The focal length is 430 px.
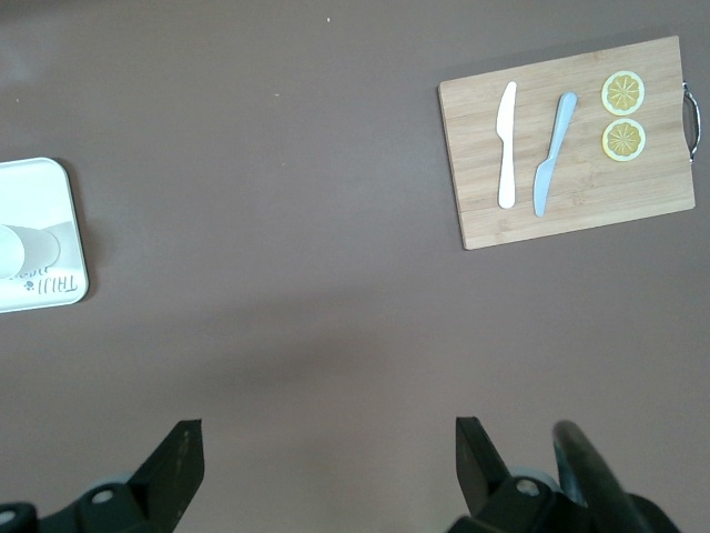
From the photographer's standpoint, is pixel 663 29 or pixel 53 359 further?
pixel 53 359

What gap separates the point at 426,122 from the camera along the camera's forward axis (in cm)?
61.2

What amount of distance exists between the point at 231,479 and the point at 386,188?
0.52 meters

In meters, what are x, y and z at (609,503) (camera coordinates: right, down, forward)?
(0.056, 0.053, 0.095)

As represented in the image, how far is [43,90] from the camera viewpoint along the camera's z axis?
62.2 cm

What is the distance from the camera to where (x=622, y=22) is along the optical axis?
1.938ft

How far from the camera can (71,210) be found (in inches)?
24.99

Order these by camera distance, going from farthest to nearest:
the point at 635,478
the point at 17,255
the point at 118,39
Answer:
the point at 635,478, the point at 118,39, the point at 17,255

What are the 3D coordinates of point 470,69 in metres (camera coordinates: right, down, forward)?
(0.160, -0.281, 0.603)

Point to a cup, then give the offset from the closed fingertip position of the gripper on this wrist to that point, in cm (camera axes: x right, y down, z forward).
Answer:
(28, 250), offset (-43.4, -8.4, 41.1)

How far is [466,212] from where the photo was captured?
61.2cm

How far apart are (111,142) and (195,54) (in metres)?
0.18

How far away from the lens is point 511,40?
23.51 inches

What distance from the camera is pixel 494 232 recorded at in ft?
2.01

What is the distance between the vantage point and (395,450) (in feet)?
2.19

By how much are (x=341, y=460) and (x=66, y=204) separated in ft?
1.87

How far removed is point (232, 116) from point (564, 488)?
62.1 centimetres

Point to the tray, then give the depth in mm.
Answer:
(43, 185), 631 mm
